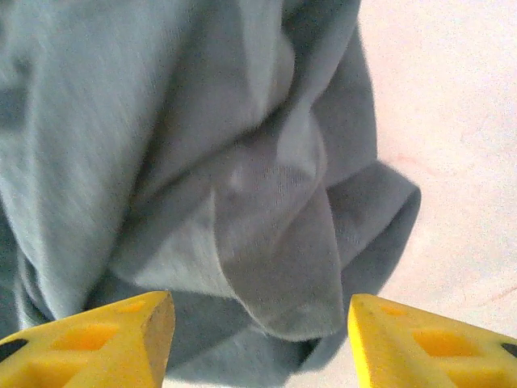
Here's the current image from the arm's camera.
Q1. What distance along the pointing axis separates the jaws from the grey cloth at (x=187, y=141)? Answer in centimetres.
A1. 3.0 centimetres.

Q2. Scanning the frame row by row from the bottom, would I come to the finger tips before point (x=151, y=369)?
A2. No.

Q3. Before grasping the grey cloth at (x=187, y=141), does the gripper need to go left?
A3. Yes.

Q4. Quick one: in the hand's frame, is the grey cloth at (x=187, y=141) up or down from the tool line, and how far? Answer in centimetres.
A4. 4.1 centimetres up.

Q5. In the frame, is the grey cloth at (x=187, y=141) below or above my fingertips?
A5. Above.

